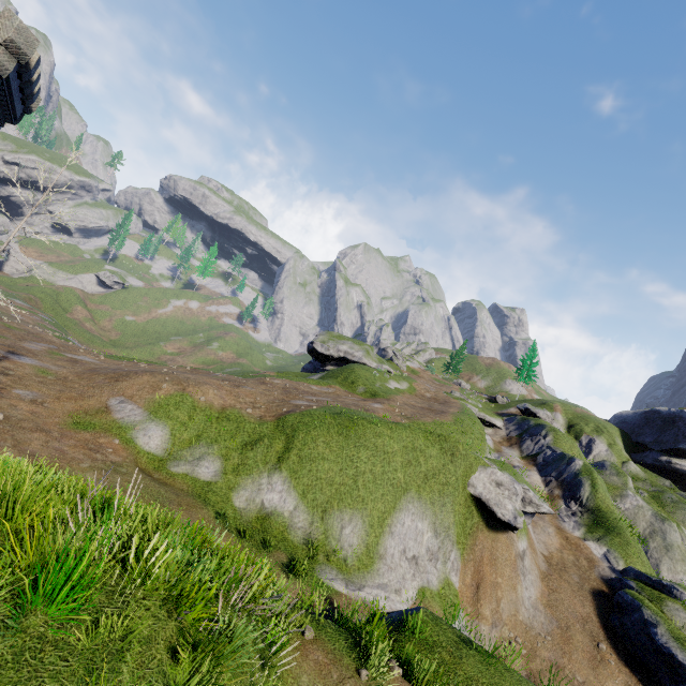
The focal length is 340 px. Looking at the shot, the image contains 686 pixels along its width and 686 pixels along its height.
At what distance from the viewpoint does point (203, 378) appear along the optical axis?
22.6 meters

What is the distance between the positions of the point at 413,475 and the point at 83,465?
15.0m

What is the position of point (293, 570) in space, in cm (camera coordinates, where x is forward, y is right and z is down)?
(1312, -191, 872)

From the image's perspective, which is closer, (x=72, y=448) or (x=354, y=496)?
(x=72, y=448)

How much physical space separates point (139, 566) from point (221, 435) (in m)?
13.5

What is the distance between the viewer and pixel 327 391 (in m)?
31.0

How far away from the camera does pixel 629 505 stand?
114 ft

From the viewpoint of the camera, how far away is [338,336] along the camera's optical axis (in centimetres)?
5334

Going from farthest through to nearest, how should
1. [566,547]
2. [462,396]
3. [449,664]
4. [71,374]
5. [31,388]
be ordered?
[462,396], [566,547], [71,374], [31,388], [449,664]

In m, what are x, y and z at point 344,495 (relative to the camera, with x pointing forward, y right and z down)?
(17.06, 0.08, 7.60)

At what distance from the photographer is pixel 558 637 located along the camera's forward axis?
16.5 meters

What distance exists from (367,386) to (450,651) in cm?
2706

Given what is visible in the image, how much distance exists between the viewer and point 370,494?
17.4 m

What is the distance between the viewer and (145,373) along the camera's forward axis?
1986cm

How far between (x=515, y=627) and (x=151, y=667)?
18692 mm

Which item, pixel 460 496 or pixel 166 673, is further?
pixel 460 496

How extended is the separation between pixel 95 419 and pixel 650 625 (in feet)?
91.5

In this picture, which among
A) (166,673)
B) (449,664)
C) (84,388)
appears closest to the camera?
(166,673)

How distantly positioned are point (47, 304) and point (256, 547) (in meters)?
72.8

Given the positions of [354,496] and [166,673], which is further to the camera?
[354,496]

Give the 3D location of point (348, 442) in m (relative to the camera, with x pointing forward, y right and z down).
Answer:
(18.89, 0.32, 5.46)

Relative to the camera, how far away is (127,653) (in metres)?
3.99

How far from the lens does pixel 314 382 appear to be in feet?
107
